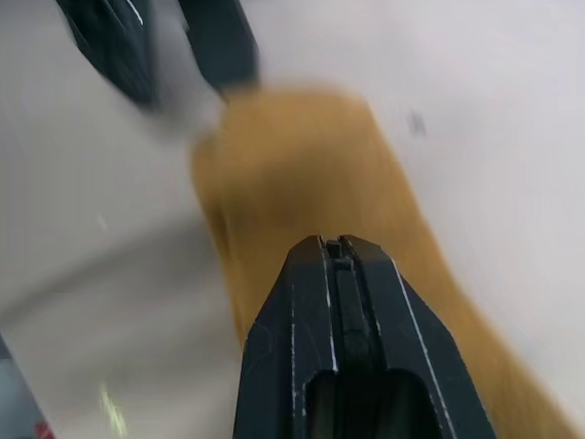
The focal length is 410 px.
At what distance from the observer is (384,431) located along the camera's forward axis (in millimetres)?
62

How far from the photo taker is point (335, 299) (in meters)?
0.067

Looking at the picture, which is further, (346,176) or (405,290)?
(346,176)

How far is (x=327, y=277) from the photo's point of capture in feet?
0.237

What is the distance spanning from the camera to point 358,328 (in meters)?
0.063

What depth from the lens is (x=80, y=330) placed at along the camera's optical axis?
12.7cm

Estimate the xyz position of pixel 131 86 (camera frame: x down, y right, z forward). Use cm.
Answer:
(-4.6, -5.6, 13.7)

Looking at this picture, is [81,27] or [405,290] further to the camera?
[81,27]

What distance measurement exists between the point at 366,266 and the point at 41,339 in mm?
108

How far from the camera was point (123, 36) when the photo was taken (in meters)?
0.132

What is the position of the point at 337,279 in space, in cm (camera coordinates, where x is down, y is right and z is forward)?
(1.0, 0.8, 7.1)

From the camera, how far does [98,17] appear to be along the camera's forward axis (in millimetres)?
129

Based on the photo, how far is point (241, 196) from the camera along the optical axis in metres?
0.126

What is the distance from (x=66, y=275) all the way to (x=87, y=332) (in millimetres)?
21

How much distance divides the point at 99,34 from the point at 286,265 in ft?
0.357

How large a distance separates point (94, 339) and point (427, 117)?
0.527 feet

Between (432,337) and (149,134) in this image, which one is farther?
(149,134)

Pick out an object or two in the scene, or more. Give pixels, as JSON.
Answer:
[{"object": "sock", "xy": [295, 179]}]
